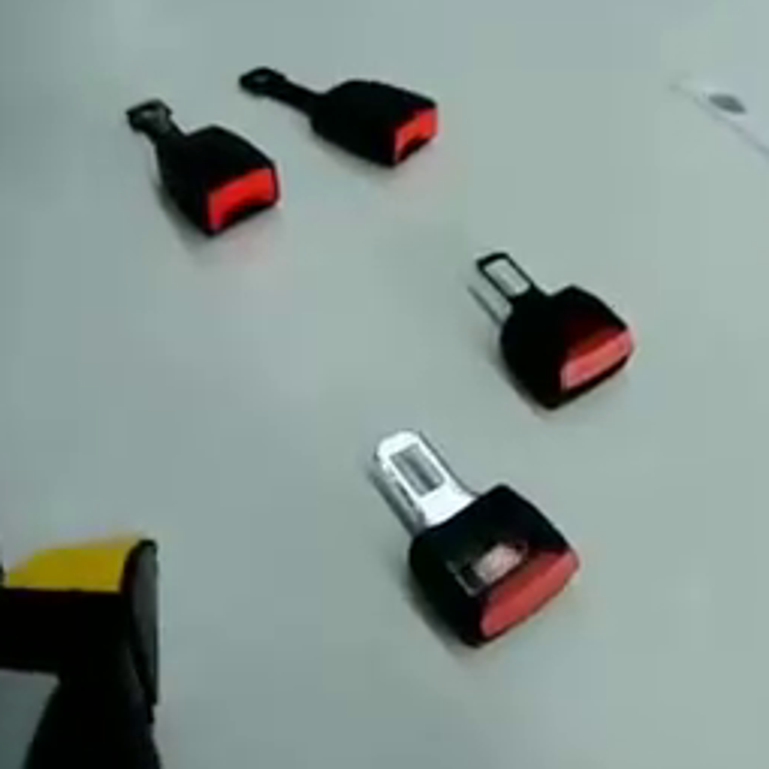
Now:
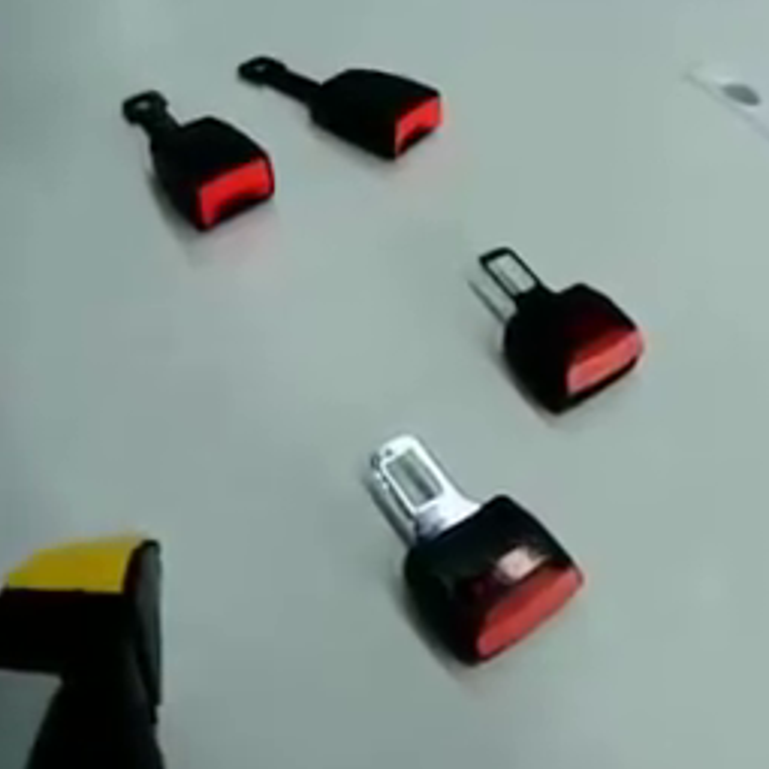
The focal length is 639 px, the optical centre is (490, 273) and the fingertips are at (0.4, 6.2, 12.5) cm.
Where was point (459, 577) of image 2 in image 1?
[463, 563]
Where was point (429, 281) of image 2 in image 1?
[428, 285]
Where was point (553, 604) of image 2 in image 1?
[552, 587]
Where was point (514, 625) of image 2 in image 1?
[515, 608]
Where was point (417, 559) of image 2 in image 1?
[422, 546]
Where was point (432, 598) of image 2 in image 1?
[437, 583]
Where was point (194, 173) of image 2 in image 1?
[201, 180]
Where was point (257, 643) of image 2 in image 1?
[268, 631]
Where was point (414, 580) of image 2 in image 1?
[419, 567]
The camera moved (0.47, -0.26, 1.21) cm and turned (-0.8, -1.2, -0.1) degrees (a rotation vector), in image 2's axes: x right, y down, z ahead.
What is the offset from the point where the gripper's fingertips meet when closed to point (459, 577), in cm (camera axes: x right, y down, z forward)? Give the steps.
Match in image 1: (463, 563)
Lens distortion: too large to triangulate
Depth by eye ≈ 18.9 cm
Right of the camera ≈ -1.0 cm
Down from the camera ≈ 9.8 cm
From the fingertips = (right, down, depth) - fingertips = (-1.0, 9.8, 18.9) - (0.4, 6.2, 12.5) = (-1.4, 3.6, 6.4) cm
Would the fingertips close on that exact spot? no
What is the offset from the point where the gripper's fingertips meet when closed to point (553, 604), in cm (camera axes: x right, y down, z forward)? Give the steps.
Match in image 1: (552, 587)
Lens distortion: too large to triangulate
Depth by eye ≈ 19.5 cm
Right of the camera ≈ 2.1 cm
Down from the camera ≈ 11.2 cm
From the fingertips = (right, down, depth) - fingertips = (2.1, 11.2, 19.5) - (0.4, 6.2, 12.5) = (1.7, 5.0, 7.0) cm
Would the fingertips close on that exact spot? no
